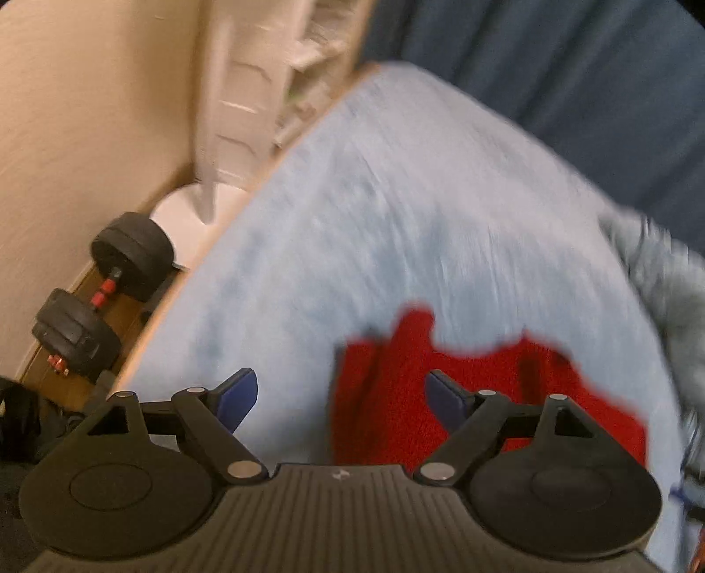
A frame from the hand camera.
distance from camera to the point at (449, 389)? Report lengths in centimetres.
about 12.5 cm
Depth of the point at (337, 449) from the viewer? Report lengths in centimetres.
about 22.4 cm
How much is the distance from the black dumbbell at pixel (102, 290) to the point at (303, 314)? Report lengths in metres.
about 0.553 m
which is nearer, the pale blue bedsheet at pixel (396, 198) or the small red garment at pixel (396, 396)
the small red garment
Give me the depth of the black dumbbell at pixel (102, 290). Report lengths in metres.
about 0.560 m
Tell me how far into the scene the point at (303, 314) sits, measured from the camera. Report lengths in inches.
about 11.2 in
